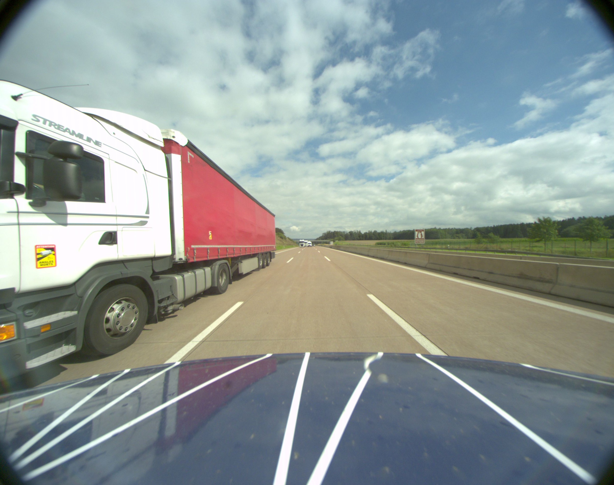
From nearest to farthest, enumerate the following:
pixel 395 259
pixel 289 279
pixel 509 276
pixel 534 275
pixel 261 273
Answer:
pixel 534 275 → pixel 509 276 → pixel 289 279 → pixel 261 273 → pixel 395 259

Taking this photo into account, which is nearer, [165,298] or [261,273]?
[165,298]

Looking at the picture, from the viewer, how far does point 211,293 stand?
654 centimetres

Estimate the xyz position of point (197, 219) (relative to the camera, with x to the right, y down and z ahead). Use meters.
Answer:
(-2.79, -0.64, 5.45)

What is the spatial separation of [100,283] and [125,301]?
18.3 inches

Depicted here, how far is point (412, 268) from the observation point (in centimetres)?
1254

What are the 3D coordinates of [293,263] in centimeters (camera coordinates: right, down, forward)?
(-121, 151, 1786)

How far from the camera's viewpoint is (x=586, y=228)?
4477cm

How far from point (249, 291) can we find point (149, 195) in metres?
4.63

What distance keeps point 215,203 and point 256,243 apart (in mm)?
5063

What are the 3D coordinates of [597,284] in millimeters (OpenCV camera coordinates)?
(6382, 863, 4752)

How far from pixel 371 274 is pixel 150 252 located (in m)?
9.26

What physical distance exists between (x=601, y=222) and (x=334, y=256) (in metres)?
59.1

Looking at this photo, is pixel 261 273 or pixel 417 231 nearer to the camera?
pixel 261 273

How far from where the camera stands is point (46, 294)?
237 cm

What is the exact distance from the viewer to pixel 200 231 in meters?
5.47

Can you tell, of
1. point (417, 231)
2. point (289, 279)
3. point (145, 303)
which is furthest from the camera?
point (417, 231)

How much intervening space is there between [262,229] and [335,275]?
5241mm

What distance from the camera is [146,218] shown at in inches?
151

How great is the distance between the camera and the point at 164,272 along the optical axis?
4278 millimetres

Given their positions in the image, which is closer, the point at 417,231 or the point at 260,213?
the point at 260,213

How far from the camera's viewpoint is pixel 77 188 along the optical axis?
2.44m

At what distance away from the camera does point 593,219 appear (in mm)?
43850
